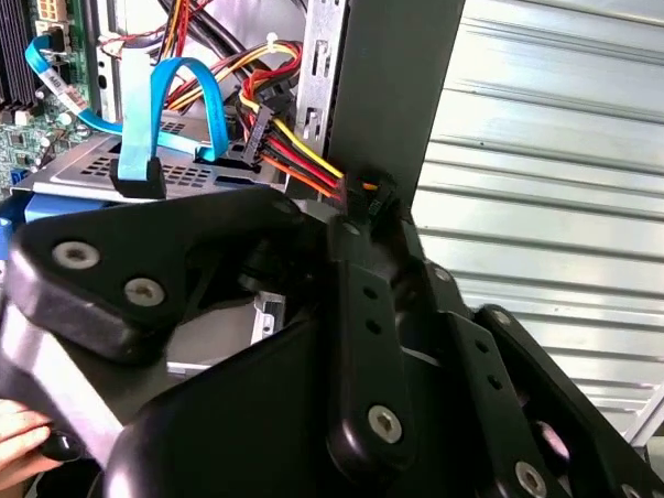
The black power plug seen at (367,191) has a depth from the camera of 15.4cm.
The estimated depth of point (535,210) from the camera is 36.7cm.
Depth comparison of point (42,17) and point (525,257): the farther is point (525,257).
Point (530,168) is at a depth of 34.7cm.
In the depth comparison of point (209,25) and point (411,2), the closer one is point (411,2).
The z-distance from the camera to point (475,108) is 32.1cm.
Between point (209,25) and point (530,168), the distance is 25.9cm.
